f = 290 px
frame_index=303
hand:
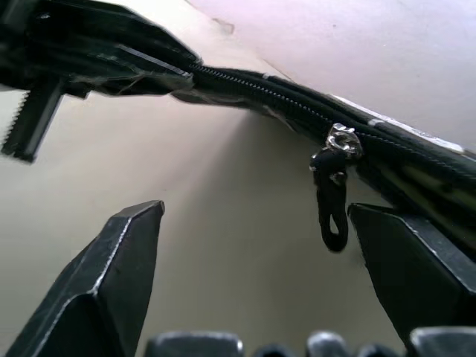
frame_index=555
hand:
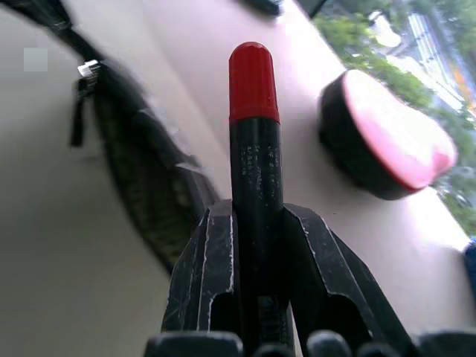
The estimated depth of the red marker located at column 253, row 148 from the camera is 9.3 cm.
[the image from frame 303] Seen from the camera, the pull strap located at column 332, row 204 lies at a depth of 9.6 cm.
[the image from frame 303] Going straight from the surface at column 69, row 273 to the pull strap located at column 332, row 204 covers 7.6 cm.
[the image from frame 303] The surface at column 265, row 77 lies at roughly 11.8 cm from the camera.
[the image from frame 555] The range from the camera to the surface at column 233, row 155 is 9.7 cm.
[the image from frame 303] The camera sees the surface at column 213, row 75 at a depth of 12.4 cm.
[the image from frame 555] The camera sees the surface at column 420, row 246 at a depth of 42.8 cm.
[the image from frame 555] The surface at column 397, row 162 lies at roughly 35.0 cm from the camera.
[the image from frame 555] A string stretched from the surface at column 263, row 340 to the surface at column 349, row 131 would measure 32.3 cm.
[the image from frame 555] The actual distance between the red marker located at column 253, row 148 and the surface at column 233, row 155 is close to 0.8 cm.
